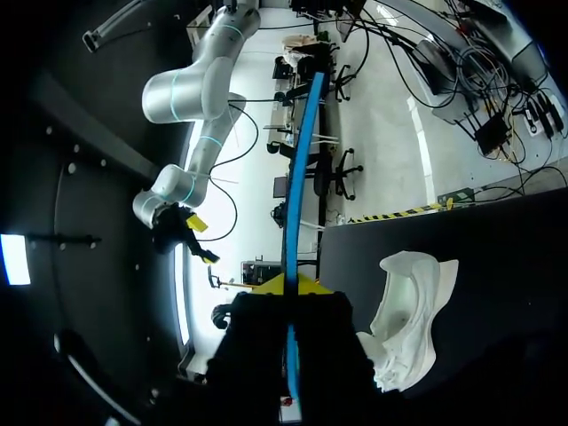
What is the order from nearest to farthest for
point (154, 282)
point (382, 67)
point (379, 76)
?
point (382, 67) → point (379, 76) → point (154, 282)

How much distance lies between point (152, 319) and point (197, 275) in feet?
4.760

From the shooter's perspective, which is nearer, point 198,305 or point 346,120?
point 346,120

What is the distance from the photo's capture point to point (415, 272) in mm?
187

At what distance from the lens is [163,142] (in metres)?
2.980

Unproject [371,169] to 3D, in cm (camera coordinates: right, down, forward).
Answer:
(90.3, -43.2, 185.9)

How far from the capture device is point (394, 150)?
143.1cm

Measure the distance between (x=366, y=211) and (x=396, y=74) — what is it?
1.517 metres

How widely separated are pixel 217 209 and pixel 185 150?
1.295 m

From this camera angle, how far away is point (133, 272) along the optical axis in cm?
230.7

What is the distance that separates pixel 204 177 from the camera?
57.8 centimetres

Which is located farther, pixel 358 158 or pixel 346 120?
pixel 346 120

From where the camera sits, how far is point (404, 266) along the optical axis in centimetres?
19.5

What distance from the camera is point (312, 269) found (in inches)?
131.91

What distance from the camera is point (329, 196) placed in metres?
3.277

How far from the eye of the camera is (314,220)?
3.453 m

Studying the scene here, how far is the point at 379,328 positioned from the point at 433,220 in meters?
0.199

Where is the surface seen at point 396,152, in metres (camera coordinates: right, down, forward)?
(0.962, -0.504, 1.413)

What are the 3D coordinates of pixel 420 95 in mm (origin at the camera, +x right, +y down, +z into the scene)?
(1022, -878, 973)

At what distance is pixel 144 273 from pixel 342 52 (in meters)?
5.452

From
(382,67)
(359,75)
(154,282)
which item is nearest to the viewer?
(382,67)

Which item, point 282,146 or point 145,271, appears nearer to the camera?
point 282,146

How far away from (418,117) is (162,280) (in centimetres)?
442.9
